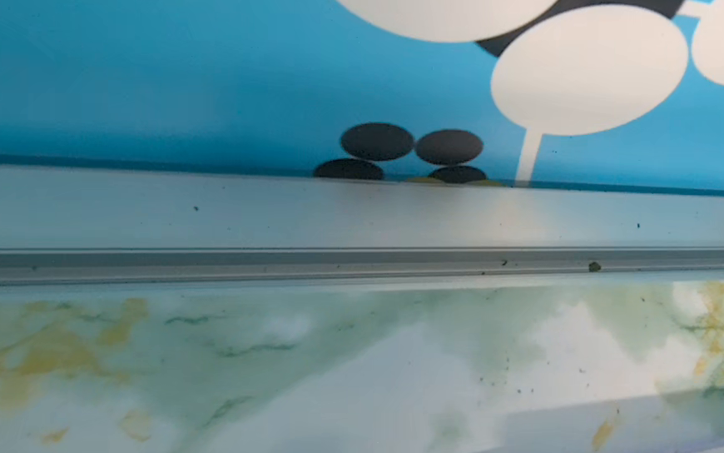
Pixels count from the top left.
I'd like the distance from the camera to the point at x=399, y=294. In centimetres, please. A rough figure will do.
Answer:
16 cm
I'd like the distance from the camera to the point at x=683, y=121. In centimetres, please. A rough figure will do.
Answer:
16 cm
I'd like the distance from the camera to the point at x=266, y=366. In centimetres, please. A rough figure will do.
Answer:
15 cm
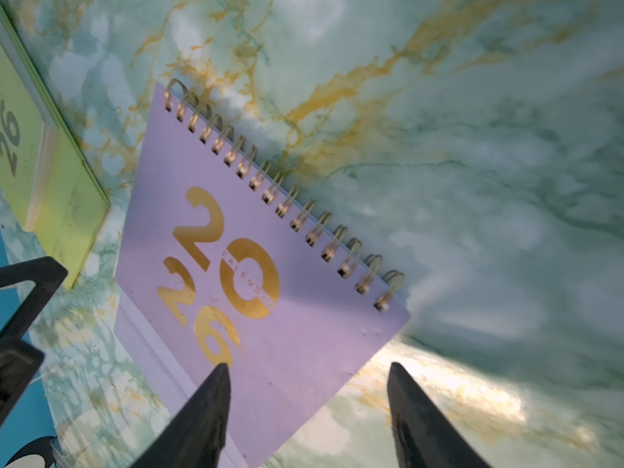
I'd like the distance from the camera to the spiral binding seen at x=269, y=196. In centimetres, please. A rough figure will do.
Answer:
11 cm
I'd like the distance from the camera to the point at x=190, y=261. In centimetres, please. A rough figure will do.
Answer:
14 cm
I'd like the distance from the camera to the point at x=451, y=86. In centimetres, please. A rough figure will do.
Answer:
8 cm
